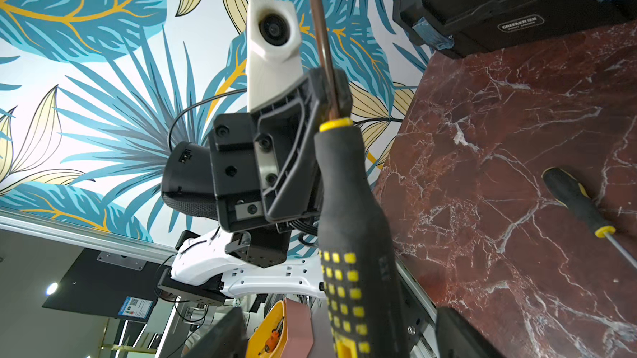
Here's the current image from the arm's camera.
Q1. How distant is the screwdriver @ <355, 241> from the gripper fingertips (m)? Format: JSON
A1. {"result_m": 0.037}

